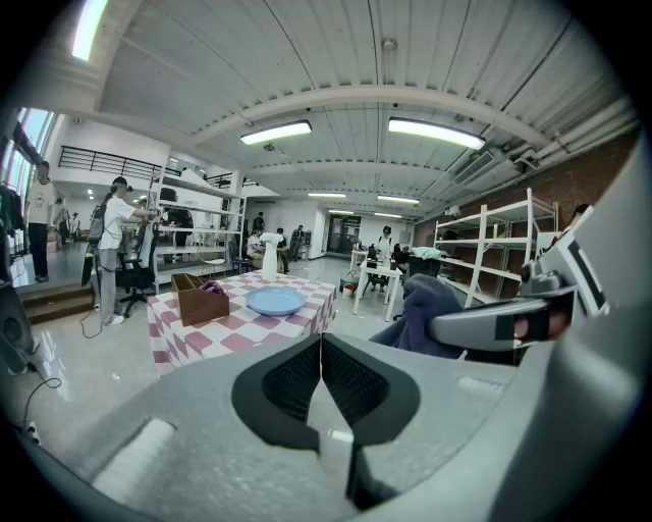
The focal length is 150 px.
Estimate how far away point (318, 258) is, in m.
6.19
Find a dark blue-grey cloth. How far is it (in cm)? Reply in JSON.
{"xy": [429, 298], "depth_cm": 12.8}
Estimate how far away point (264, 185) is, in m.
4.58
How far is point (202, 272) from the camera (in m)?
2.62
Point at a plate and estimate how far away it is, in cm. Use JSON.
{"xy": [268, 302], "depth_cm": 62.0}
